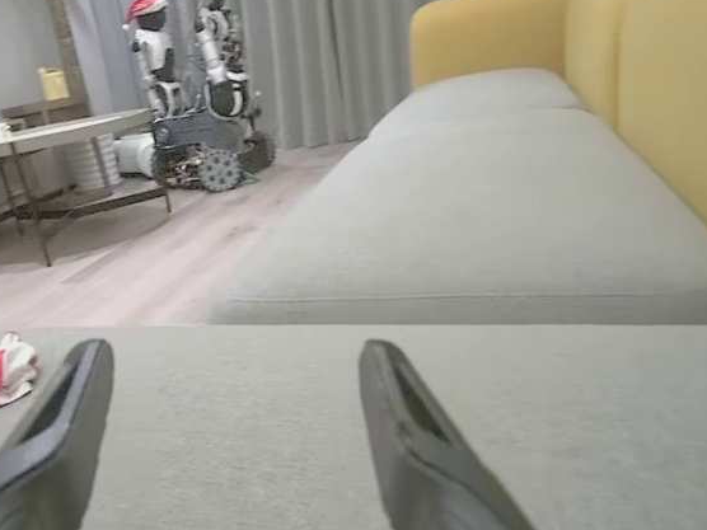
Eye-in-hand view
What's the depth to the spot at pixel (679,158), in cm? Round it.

101

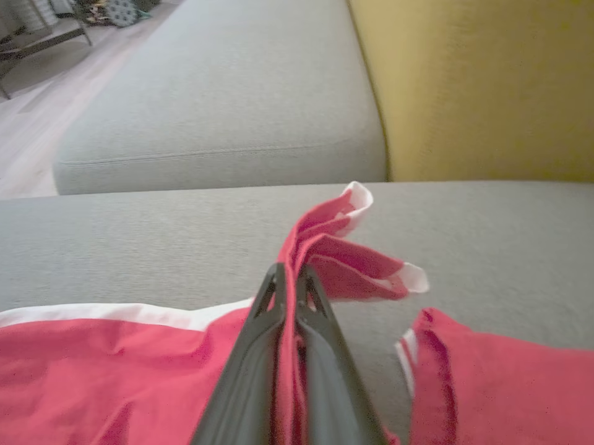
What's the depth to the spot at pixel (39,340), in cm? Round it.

17

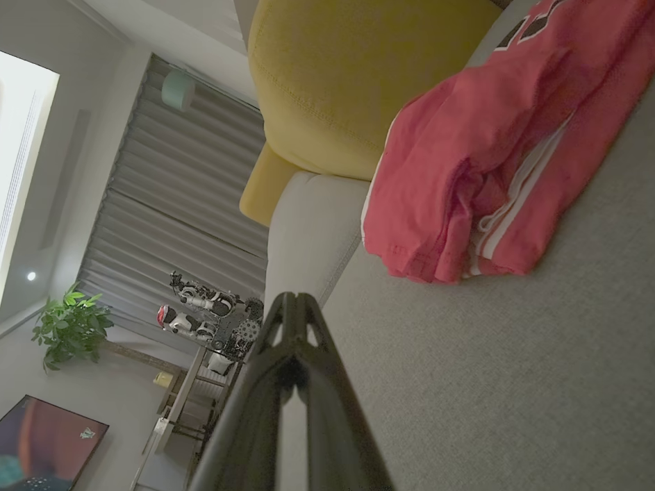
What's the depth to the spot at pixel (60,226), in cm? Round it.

345

